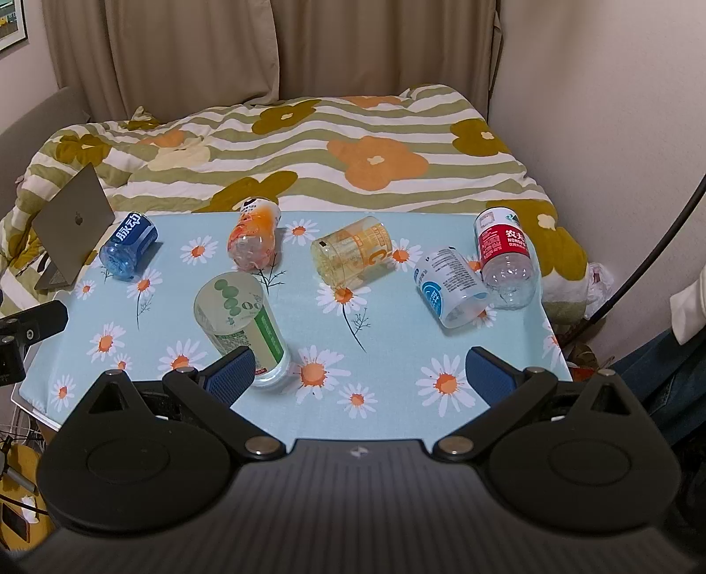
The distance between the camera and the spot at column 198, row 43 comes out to 106.9cm.
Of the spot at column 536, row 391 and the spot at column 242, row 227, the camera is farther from the spot at column 242, row 227.
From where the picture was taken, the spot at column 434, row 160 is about 90.7cm away.
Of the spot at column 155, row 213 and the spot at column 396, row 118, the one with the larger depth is the spot at column 396, row 118.
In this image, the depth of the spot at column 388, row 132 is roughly 102.9cm.
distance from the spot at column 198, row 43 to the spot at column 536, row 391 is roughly 163.7cm
